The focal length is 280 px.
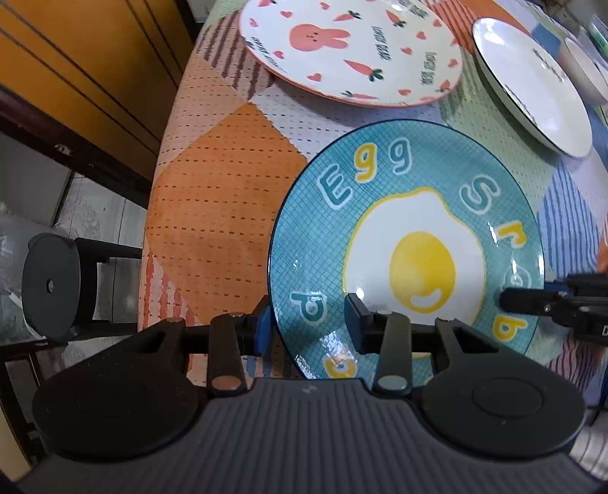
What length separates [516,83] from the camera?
0.732 ft

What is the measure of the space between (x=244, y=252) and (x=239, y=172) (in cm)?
5.6

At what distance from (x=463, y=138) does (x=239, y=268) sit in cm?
17.8

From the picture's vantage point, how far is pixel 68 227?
2.915 feet

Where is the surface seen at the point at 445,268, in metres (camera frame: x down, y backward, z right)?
(0.023, -0.182, 0.096)

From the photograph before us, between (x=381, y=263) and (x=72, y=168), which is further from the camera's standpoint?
(x=72, y=168)

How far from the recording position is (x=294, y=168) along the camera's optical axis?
193mm

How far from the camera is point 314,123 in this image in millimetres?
201

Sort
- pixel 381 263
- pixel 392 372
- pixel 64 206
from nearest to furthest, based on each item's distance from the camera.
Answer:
pixel 392 372
pixel 381 263
pixel 64 206

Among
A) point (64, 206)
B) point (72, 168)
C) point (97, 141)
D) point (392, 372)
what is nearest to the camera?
point (392, 372)

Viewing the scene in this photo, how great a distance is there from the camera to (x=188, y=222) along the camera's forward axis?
7.14 inches

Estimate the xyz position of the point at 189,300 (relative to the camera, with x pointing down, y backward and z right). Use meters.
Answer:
(0.042, -0.171, -0.077)

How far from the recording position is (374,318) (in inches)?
4.50

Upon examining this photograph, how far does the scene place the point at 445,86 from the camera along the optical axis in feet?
0.60

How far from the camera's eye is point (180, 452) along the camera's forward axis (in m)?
0.04

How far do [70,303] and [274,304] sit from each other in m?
0.58

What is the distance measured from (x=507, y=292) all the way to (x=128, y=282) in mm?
1086

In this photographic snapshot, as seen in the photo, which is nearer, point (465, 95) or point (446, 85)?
point (446, 85)

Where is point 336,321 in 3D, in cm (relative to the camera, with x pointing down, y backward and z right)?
(4.9, -15.7, 1.6)

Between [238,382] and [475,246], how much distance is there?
0.19m

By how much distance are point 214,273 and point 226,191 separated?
0.06 m

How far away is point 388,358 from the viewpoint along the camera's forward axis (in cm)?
7.4

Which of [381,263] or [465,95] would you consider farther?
[465,95]
